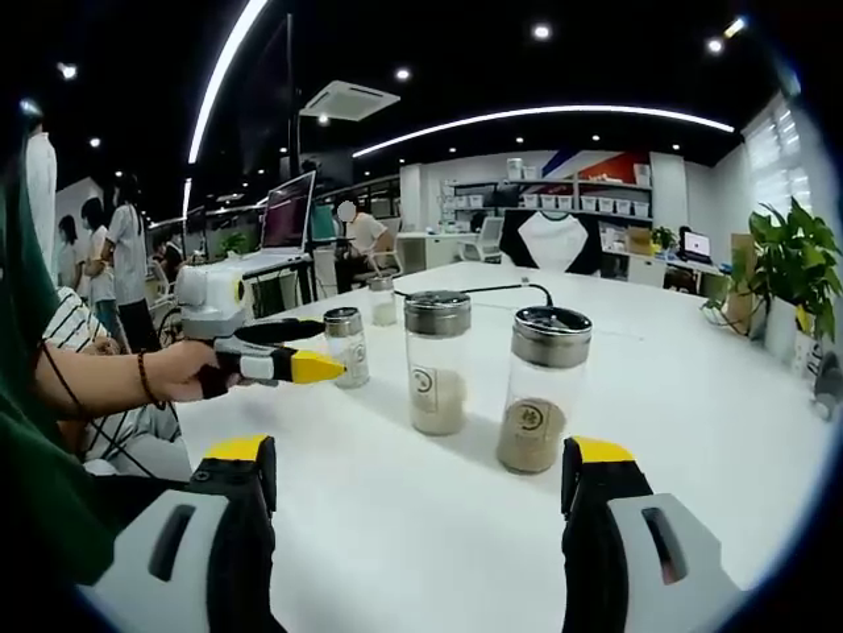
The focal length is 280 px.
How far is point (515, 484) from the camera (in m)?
0.173
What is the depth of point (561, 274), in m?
0.937
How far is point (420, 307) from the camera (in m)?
0.204
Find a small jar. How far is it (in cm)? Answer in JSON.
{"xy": [551, 336], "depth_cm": 14.6}
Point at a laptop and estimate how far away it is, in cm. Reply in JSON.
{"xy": [285, 216], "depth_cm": 76.2}
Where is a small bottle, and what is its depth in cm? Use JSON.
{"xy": [344, 322], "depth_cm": 29.1}
